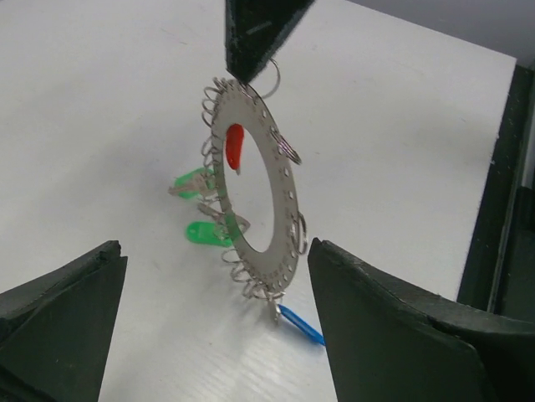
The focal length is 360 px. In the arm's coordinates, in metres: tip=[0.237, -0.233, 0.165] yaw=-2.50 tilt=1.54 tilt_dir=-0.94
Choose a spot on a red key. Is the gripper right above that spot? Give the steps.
Red key: pixel (235, 133)
Where the gripper would land: (208, 352)
Offset right in the picture ~ 0.009 m
Offset up in the picture ~ 0.096 m
Picture right, in the arm's axes = (cos(yaw), sin(yaw)) = (cos(-2.50), sin(-2.50)) = (-0.801, -0.598)
Picture up, in the arm's axes = (-sin(yaw), cos(yaw)) = (0.598, -0.801)
Move = offset right * picture right + offset up * picture up = 0.009 * (-0.801, -0.598) + 0.096 * (0.598, -0.801) = (0.050, -0.082) m
New position = tip + move = (0.237, -0.233) + (0.050, -0.082) = (0.287, -0.315) m
Distance to move = sqrt(0.050**2 + (-0.082)**2) = 0.096 m
Lined up (within 0.02 m)? 0.096 >= 0.02, so no
